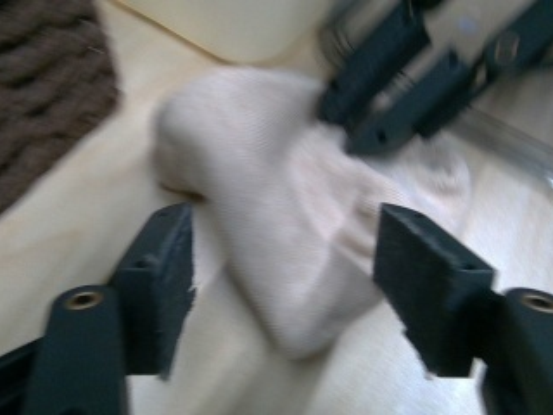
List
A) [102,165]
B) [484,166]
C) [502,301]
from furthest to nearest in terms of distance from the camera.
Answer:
1. [484,166]
2. [102,165]
3. [502,301]

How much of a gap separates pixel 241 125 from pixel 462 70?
0.204ft

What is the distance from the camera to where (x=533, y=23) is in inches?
3.84

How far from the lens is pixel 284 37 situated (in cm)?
16.9

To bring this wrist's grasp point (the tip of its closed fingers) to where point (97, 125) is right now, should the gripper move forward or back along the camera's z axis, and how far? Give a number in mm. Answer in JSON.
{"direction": "forward", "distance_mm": 29}

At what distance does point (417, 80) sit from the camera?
0.359 ft

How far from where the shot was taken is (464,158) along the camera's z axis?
157 mm

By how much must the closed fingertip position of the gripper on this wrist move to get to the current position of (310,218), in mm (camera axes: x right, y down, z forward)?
(8, -4, -1)

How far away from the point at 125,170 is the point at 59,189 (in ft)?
0.078

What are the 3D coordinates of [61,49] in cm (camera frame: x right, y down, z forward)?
(-6.8, -5.0, 11.3)

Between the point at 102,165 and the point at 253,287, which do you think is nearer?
the point at 253,287

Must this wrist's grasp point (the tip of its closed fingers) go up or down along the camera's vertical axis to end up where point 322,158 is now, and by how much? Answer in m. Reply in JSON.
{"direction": "up", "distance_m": 0.023}

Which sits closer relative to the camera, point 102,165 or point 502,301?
point 502,301

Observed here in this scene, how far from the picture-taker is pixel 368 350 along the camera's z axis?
11.7 cm

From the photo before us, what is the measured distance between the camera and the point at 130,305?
0.211 ft

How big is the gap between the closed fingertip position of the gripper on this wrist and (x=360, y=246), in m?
0.026

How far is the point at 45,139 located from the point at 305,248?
0.094 m

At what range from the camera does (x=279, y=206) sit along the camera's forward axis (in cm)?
10.9

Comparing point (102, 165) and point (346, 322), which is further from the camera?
point (102, 165)

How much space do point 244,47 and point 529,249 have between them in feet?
0.451

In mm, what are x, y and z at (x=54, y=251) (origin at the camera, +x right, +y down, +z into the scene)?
(-73, 15, 119)

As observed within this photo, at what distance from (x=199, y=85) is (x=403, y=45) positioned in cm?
6.3

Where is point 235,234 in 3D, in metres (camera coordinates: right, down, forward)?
(-0.012, 0.008, 0.109)

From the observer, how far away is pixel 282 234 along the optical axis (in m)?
0.108

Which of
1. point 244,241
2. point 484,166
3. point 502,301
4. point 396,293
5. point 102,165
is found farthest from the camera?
point 484,166

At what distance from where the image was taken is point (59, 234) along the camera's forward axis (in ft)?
0.400

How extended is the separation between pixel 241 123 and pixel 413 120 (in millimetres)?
50
